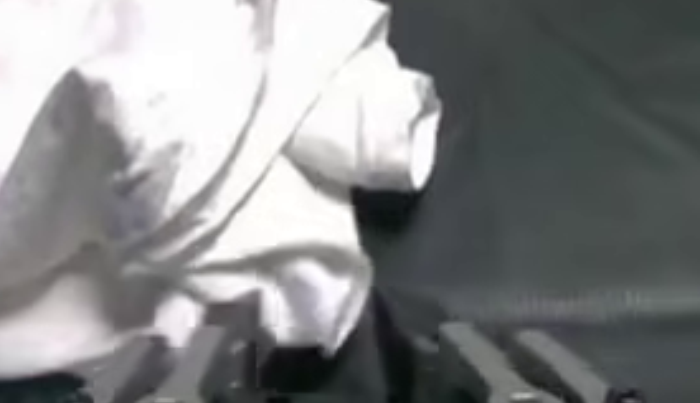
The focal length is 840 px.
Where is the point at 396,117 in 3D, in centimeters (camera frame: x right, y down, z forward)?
(1.6, -2.9, 28.9)

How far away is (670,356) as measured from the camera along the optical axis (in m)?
0.28

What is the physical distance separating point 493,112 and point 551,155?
31 millimetres

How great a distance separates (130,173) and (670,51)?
0.23 m

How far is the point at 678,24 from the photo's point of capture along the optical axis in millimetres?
364

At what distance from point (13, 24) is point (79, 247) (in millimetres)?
90

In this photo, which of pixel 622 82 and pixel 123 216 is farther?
pixel 622 82

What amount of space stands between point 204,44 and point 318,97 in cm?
4.4

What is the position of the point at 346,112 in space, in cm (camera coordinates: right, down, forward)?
(-0.2, -3.1, 28.5)

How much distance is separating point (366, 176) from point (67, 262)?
0.351 feet

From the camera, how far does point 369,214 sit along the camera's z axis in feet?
1.03

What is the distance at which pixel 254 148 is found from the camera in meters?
0.27

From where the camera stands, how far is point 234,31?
0.957ft

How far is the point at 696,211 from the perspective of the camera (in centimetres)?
30.7

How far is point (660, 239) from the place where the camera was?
0.987 ft

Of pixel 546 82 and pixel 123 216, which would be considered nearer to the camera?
pixel 123 216

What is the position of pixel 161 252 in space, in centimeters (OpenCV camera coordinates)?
(-6.0, 1.6, 26.3)

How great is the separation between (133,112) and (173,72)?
0.078 feet

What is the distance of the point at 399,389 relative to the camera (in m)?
0.29

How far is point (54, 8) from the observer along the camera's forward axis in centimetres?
29.8
